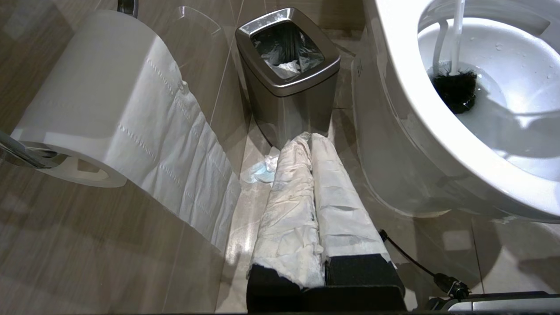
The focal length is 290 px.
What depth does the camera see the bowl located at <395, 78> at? ~0.433m
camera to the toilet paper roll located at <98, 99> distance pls ~0.169m
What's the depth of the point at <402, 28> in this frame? ~0.467m
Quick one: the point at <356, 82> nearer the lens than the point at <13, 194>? no
